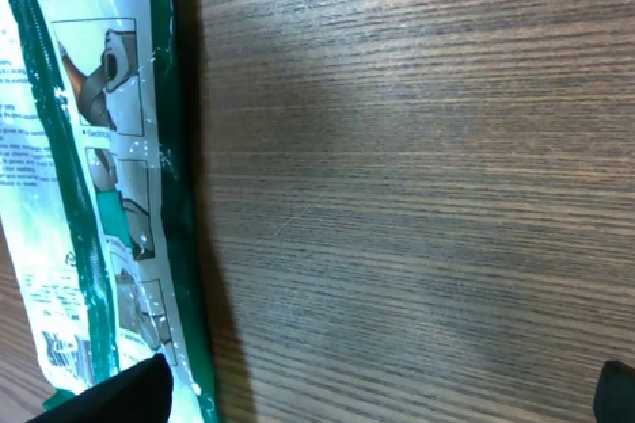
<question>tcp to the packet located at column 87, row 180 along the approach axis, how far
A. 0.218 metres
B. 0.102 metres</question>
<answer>B. 0.102 metres</answer>
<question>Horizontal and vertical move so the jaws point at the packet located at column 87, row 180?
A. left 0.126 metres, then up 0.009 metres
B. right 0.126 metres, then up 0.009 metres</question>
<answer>A. left 0.126 metres, then up 0.009 metres</answer>
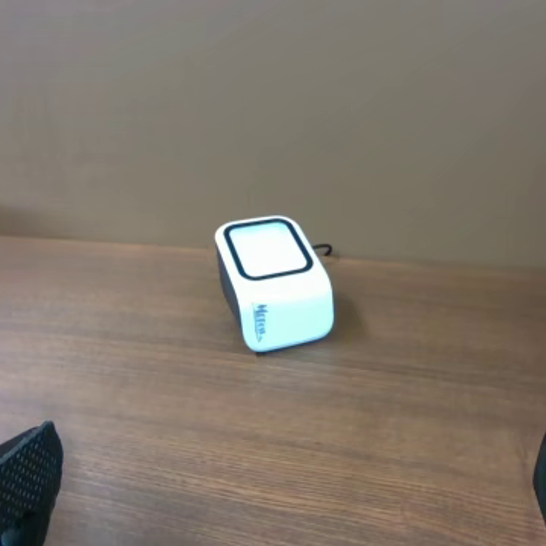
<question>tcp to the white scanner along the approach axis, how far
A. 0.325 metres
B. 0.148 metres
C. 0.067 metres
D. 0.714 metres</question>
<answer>A. 0.325 metres</answer>
